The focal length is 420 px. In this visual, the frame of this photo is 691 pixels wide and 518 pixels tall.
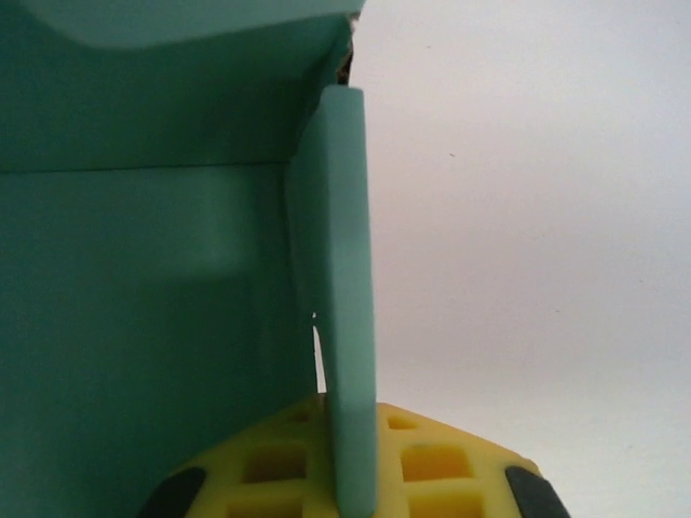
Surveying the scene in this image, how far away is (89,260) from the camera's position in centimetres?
12.2

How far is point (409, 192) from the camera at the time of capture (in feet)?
0.74

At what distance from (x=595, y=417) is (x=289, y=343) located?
17.1 cm

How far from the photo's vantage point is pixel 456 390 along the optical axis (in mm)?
199

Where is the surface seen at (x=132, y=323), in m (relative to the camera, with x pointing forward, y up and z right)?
(0.122, -0.019, -0.062)

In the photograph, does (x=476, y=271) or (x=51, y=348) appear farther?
(x=476, y=271)

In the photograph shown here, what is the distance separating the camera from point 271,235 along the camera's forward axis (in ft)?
0.43

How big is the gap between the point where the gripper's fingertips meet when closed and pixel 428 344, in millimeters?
116

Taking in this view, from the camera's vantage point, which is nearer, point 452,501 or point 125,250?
point 452,501

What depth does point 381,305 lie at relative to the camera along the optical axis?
8.05 inches

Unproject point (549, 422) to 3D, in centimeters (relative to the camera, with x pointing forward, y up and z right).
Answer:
(20.3, -8.0, 9.8)

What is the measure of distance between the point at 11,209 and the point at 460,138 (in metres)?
0.21

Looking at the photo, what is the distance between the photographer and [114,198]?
0.13 meters

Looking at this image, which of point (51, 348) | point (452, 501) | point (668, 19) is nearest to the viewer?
point (452, 501)

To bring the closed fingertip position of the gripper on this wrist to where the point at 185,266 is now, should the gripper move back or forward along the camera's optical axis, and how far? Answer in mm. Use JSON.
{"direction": "forward", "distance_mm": 32}

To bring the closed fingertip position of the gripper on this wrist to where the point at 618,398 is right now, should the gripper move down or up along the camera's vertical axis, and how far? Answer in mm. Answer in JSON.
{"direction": "down", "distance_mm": 37}

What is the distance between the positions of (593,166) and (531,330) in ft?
0.39

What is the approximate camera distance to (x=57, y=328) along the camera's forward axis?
11.8 centimetres

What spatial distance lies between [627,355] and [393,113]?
0.18 meters

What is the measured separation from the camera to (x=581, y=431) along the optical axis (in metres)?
0.20

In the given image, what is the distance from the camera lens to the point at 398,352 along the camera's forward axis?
0.653 feet

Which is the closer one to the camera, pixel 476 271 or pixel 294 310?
pixel 294 310

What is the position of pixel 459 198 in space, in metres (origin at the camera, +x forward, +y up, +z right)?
(0.233, 0.033, 0.062)

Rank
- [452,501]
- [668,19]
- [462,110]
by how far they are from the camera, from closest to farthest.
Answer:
[452,501] → [462,110] → [668,19]

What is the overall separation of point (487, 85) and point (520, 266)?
0.389 ft

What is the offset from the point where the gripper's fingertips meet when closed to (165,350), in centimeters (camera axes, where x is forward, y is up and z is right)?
(2.8, 0.9, -5.4)

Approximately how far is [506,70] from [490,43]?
22 mm
